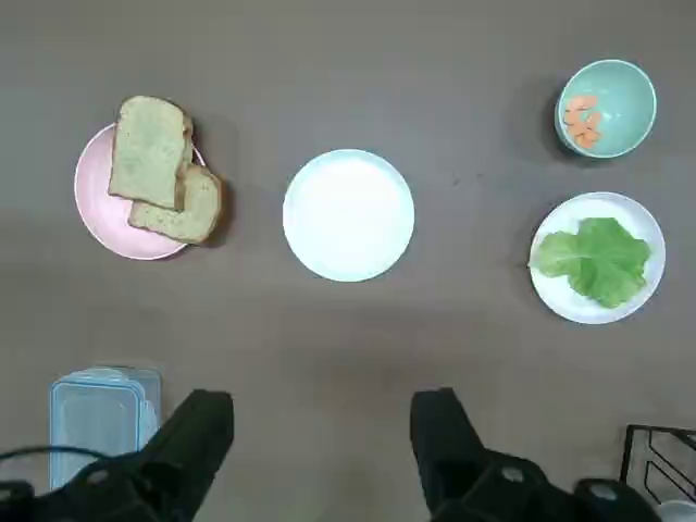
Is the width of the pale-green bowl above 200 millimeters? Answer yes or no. no
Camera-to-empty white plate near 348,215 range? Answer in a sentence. The estimated depth of the empty white plate near 348,215 from the camera is 598 millimeters.
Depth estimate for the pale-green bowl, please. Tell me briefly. The pale-green bowl is at a depth of 541 millimeters.
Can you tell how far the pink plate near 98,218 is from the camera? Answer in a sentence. The camera depth at the pink plate near 98,218 is 615 millimeters.
